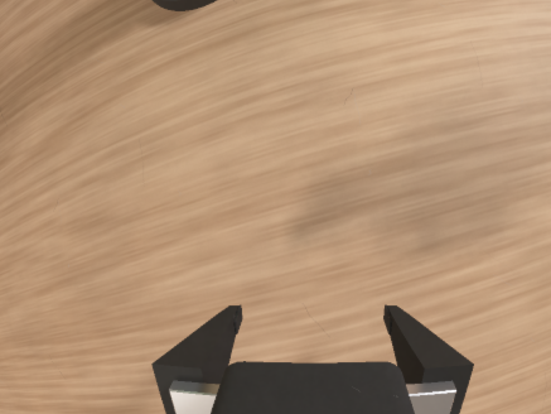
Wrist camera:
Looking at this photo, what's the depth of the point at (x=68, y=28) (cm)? 27.2 cm.
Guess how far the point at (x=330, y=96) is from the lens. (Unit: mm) 227 mm.
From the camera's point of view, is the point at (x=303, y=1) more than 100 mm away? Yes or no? Yes.
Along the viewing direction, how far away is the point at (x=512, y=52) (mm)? 203 mm.
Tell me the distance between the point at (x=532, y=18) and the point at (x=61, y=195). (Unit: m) 0.390 m.
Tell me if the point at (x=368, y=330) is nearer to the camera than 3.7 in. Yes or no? No.
